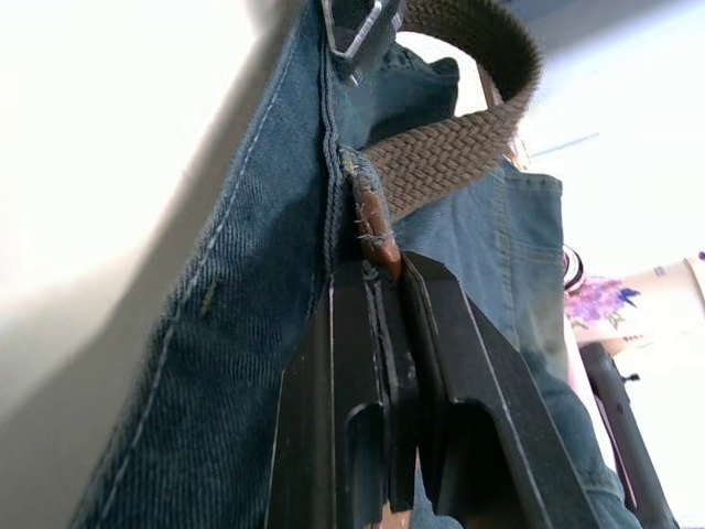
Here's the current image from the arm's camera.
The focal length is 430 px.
Please report the distance between the lens and the spot at x=675, y=386.
Options: 52.1 cm | 107.9 cm
52.1 cm
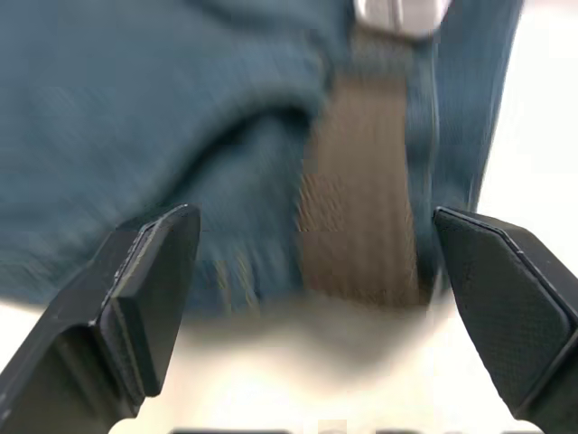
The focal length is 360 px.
Please report the distance between the lens and the spot at x=426, y=196.
Options: 12.2 cm | 17.8 cm | 8.4 cm
12.2 cm
